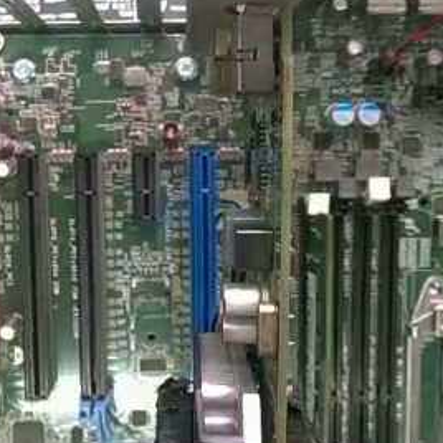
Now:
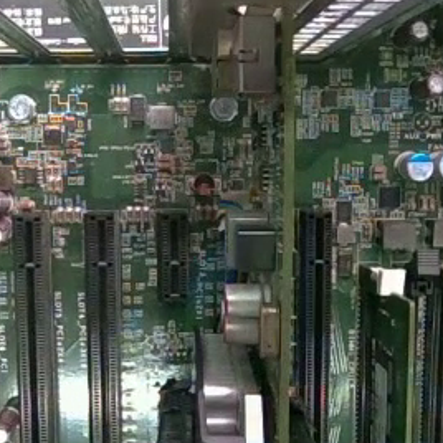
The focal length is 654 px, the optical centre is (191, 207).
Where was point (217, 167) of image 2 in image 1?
[181, 117]
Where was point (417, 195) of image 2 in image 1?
[344, 139]
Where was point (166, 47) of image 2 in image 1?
[138, 19]
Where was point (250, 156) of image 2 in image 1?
[208, 107]
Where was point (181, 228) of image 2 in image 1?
[151, 164]
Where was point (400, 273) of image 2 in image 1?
[325, 196]
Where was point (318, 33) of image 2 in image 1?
hidden
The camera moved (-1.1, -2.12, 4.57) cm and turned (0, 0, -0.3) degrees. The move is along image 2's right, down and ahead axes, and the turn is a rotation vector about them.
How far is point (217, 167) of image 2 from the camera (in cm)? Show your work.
In image 1: (181, 117)
Lens distortion: small
With the camera's turn undone = (181, 117) rotated by (0, 0, 0.3) degrees = (181, 117)
Shift in y = 117 - 167 = -50 px
Pixels from centre = 117 - 207 = -90 px
Depth = (focal length * move down - pixels from centre * move ahead) / shift = (654 * (-2.12) - (-90) * 4.57) / (-50) = (-1386.48 - (-411.3)) / (-50) = -975.18 / (-50) = 19.5 cm
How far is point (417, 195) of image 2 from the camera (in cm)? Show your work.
In image 1: (344, 139)
Lens distortion: small
With the camera's turn undone = (344, 139) rotated by (0, 0, 0.3) degrees = (344, 140)
Shift in x = 344 - 417 = -73 px
Pixels from centre = 344 - 191 = 153 px
Depth = (focal length * move right - pixels from centre * move ahead) / shift = (654 * (-1.1) - 153 * 4.57) / (-73) = (-719.4 - 699.21) / (-73) = -1418.61 / (-73) = 19.4 cm
